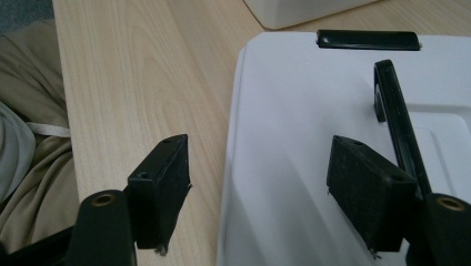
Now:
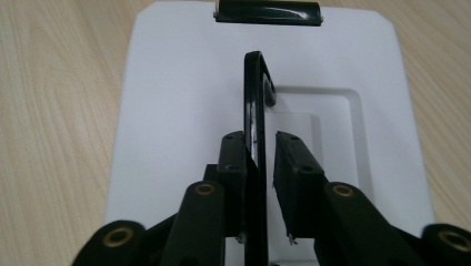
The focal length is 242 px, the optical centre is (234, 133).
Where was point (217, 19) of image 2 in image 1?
[319, 45]
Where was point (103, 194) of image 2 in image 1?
[208, 206]
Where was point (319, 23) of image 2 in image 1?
[418, 48]
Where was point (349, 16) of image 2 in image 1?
[447, 42]
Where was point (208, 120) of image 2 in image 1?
[323, 132]
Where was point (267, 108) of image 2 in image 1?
[378, 123]
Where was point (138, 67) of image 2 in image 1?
[251, 84]
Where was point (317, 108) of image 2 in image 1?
[430, 125]
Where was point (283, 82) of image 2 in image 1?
hidden
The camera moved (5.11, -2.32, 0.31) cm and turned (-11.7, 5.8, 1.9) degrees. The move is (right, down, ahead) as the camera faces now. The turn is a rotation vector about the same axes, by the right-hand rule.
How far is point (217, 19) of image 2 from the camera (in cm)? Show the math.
Match in image 1: (319, 45)
Lens distortion: small
With the camera's turn undone = (319, 45) rotated by (11.7, -5.8, -1.9) degrees = (295, -15)
Parallax in x = 295 - 217 = 78 px
Pixels from centre = 295 - 234 = 61 px
Depth = (focal length × move right - pixels from centre × move ahead) / parallax = (242 × 5.11 - 61 × 0.31) / 78 = (1236.62 - 18.91) / 78 = 1217.71 / 78 = 15.6 cm
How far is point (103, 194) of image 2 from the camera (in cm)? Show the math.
Match in image 1: (208, 206)
Lens distortion: small
With the camera's turn undone = (208, 206) rotated by (11.7, -5.8, -1.9) degrees = (186, 156)
Parallax in x = 186 - 103 = 83 px
Pixels from centre = 186 - 234 = -48 px
Depth = (focal length × move right - pixels from centre × move ahead) / parallax = (242 × 5.11 - (-48) × 0.31) / 83 = (1236.62 - (-14.88)) / 83 = 1251.5 / 83 = 15.1 cm
